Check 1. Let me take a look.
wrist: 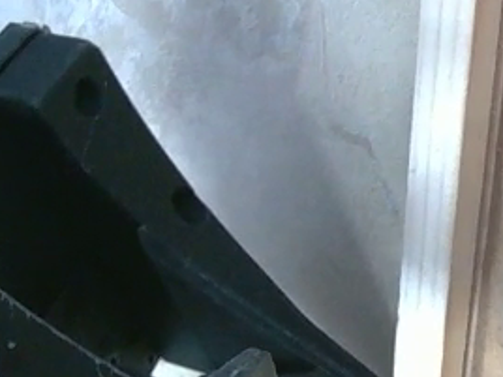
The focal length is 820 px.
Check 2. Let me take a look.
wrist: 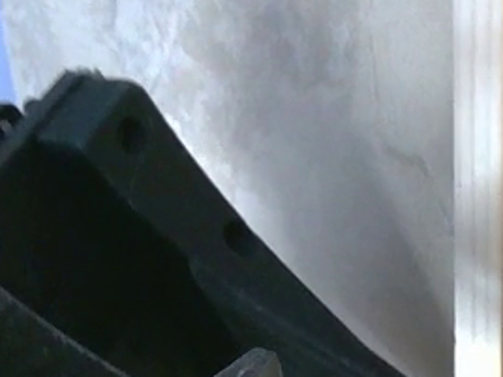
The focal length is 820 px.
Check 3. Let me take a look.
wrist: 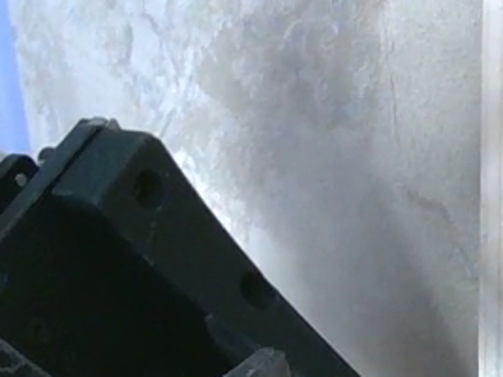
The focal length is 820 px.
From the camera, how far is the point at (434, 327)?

roughly 7.9 inches

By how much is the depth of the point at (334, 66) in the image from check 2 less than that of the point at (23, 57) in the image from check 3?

12.1 inches

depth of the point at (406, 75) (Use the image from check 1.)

roughly 7.5 inches

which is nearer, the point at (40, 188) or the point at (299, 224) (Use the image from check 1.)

the point at (40, 188)

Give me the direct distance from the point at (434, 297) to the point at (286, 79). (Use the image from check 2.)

roughly 3.3 inches

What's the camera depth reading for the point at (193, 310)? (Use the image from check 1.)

roughly 7.7 inches

